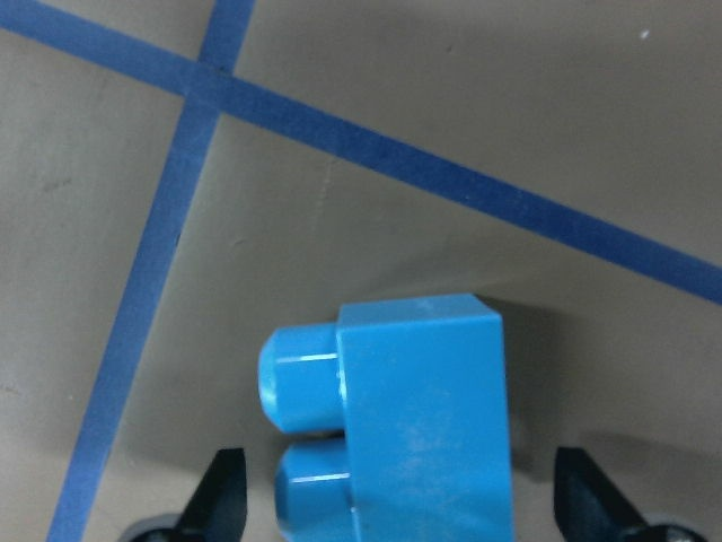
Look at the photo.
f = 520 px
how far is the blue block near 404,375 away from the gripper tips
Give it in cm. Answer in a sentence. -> The gap from the gripper tips to the blue block near 404,375 is around 5.3 centimetres.
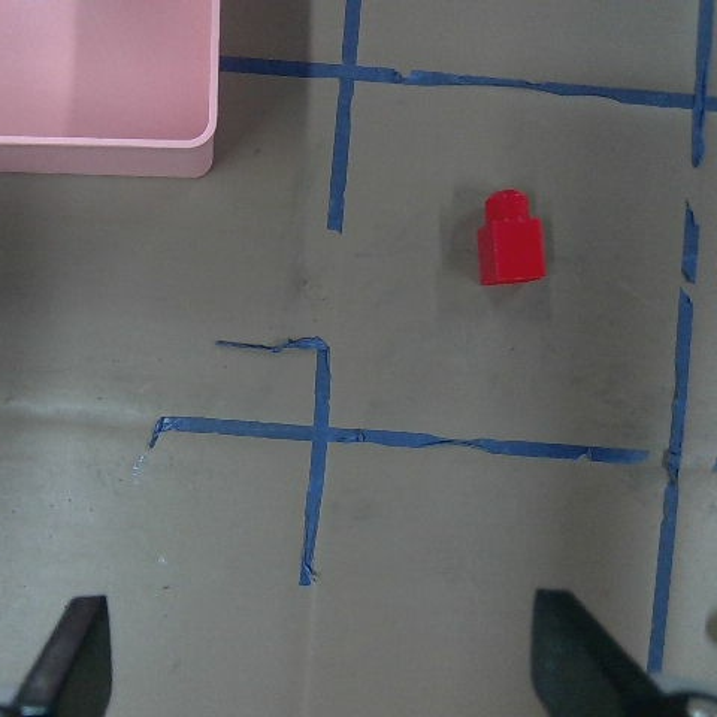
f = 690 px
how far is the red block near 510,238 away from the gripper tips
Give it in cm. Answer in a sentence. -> The gap from the gripper tips to the red block near 510,238 is around 33.0 centimetres.
